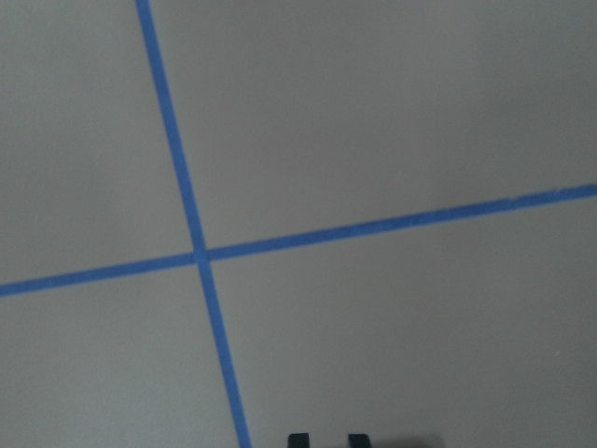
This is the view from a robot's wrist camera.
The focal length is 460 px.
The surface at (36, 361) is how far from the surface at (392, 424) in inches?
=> 10.6
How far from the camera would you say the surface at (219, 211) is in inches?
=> 12.7
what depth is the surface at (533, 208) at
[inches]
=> 12.6
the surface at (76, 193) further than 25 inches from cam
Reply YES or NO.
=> NO
